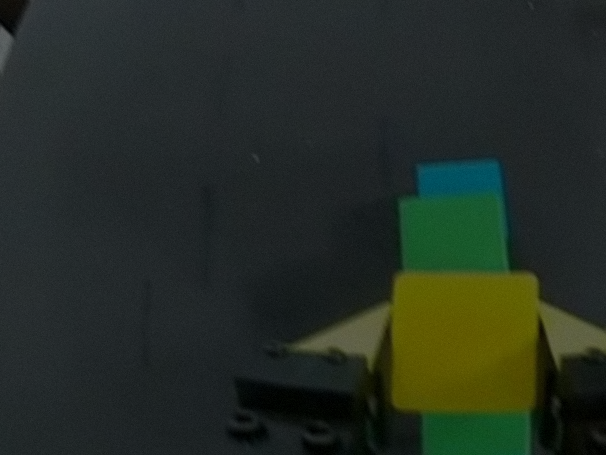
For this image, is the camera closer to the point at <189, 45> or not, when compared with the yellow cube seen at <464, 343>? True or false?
false
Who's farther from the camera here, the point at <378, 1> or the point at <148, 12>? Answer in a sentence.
The point at <148, 12> is the farther one.
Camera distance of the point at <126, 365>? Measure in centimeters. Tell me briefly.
Depth: 21.4 cm.
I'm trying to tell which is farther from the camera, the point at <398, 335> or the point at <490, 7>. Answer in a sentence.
It's the point at <490, 7>.
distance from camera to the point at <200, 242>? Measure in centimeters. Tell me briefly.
21.6 cm.
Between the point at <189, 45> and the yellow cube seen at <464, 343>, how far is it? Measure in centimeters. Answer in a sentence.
I'd say 22.4 cm.
